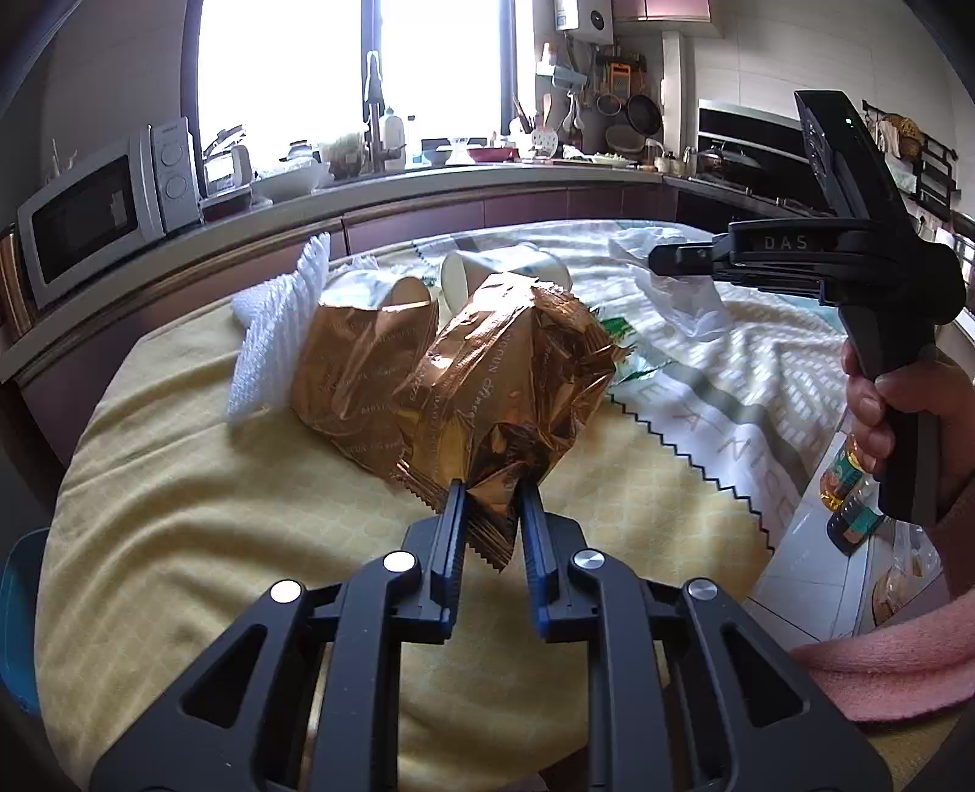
**Question:** Please check if the copper foil wrapper at (503,394)'s width goes beyond 4 inches.
**Answer:** No.

**Question:** Sanity check: how long is the copper foil wrapper at (503,394) really?
**Answer:** 3.5 inches.

**Question:** I'd like to know the distance between the yellow quilted cloth at (181,515) and the copper foil wrapper at (503,394).
**Answer:** 6.4 inches.

